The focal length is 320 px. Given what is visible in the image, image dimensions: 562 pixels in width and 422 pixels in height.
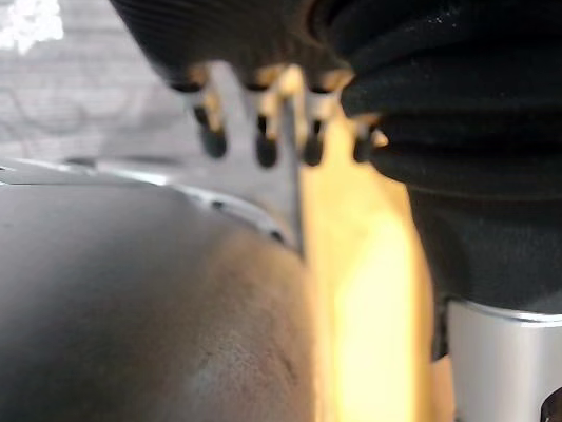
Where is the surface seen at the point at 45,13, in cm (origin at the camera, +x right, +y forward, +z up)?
(-31.3, 43.2, 26.2)

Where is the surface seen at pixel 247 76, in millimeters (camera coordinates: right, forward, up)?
(-12, 117, 48)

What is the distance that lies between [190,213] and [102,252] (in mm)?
75

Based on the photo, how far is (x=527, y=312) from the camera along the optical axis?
0.060 meters

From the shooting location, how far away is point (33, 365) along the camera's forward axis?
90mm

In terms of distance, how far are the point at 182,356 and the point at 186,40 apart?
0.109 meters

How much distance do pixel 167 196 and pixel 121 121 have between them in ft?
1.170

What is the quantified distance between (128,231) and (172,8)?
88 millimetres

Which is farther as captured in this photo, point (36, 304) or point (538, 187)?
point (36, 304)

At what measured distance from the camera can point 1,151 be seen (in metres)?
0.430

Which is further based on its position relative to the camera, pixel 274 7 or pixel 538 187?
pixel 274 7

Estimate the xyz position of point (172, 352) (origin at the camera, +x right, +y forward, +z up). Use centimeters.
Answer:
(-4.3, 12.2, -5.6)

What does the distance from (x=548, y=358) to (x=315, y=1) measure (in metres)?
0.080

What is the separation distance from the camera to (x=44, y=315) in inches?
4.25

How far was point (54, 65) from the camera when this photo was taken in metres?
0.442

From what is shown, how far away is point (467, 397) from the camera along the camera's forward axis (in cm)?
7.2

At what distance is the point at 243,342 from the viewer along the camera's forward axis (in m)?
0.112

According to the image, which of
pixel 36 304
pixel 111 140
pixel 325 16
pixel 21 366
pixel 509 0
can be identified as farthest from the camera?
pixel 111 140

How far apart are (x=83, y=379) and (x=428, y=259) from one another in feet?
0.339

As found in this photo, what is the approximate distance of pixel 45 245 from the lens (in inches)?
4.22

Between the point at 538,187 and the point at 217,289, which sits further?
the point at 217,289

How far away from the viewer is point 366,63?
67 millimetres

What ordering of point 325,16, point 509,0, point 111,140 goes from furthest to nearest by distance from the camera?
point 111,140
point 325,16
point 509,0
